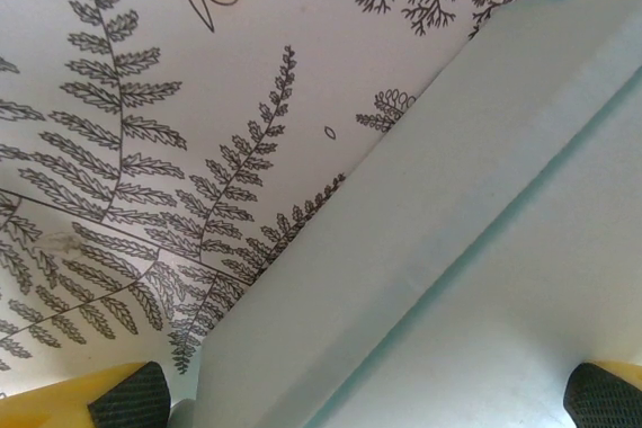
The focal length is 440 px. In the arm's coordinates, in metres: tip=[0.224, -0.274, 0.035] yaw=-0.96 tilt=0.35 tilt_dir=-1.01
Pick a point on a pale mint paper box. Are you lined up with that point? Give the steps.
Pale mint paper box: pixel (486, 287)
Where the gripper would land: (372, 380)
Offset right in the image ≈ 0.015 m
Offset up in the image ≈ 0.030 m
Image right, in the arm's axes = (cos(yaw), sin(yaw)) = (cos(-0.96), sin(-0.96)) = (0.574, -0.819)
Image up, in the arm's axes = (-sin(yaw), cos(yaw)) = (0.819, 0.574)
Move = offset right × image right + offset up × image up = 0.015 × (0.574, -0.819) + 0.030 × (0.819, 0.574) = (0.033, 0.005) m
New position = tip + move = (0.224, -0.274) + (0.033, 0.005) = (0.257, -0.269) m
Distance to move = √(0.033² + 0.005²) = 0.033 m
Lined up (within 0.02 m)? 0.033 ≥ 0.02, so no
